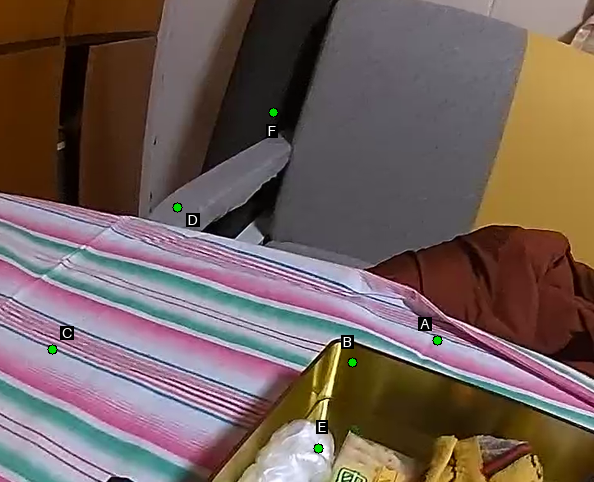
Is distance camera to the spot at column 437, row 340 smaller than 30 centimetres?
No

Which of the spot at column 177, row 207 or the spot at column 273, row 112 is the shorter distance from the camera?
spot at column 177, row 207

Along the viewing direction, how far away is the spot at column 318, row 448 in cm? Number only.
24.7

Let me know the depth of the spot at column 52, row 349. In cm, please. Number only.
33.5

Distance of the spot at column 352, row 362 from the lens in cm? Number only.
31.5

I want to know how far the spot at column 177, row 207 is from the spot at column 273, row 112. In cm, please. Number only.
49.5

